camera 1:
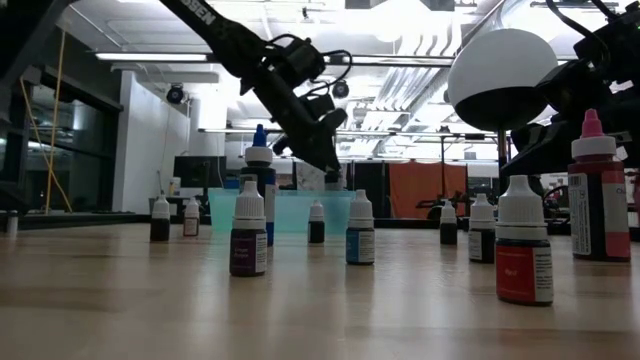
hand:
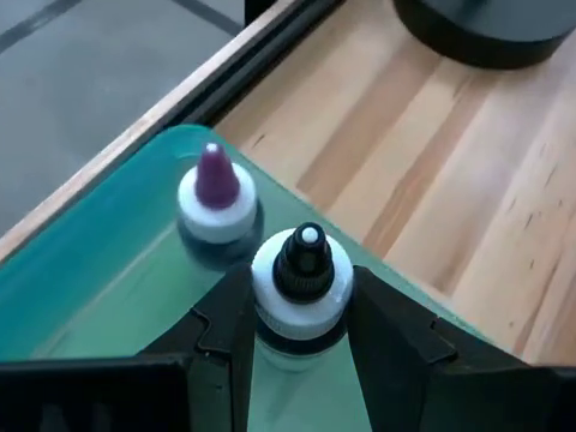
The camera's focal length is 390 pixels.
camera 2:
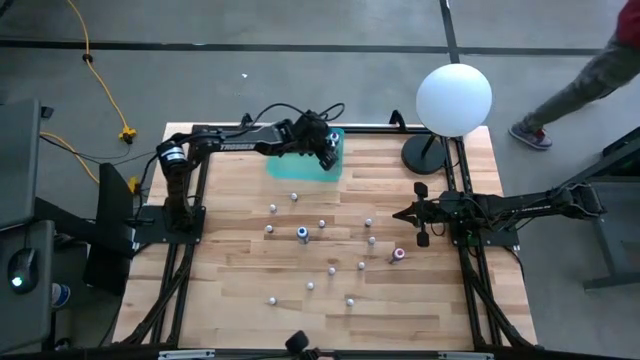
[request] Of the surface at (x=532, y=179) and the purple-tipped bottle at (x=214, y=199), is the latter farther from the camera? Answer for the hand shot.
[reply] no
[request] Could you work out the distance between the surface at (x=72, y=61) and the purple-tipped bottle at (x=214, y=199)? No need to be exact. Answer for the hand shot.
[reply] approx 152 centimeters
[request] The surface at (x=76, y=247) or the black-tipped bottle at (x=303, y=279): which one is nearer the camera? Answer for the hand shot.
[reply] That's the black-tipped bottle at (x=303, y=279).
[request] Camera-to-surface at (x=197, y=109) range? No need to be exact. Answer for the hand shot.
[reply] About 25 centimeters.
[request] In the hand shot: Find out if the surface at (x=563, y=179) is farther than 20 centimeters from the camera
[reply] yes
